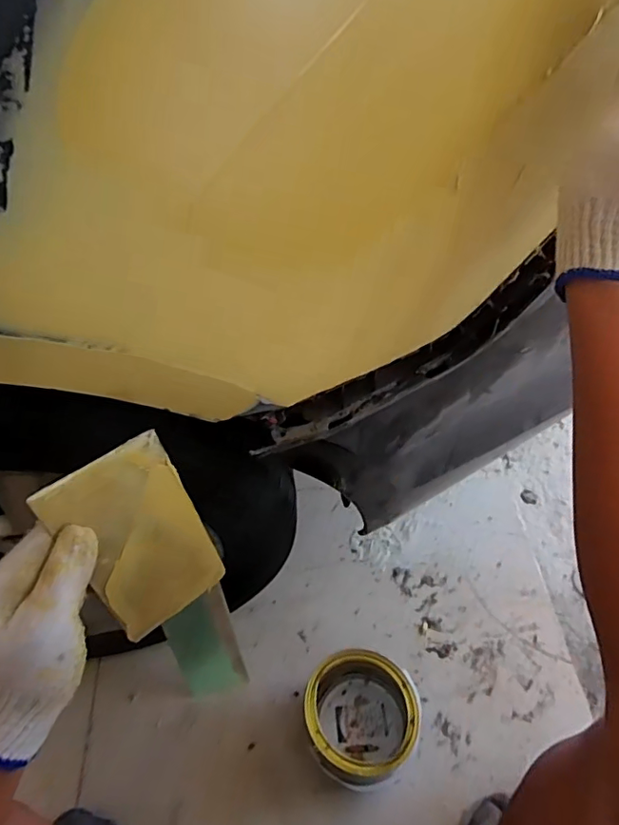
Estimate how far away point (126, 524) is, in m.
0.37
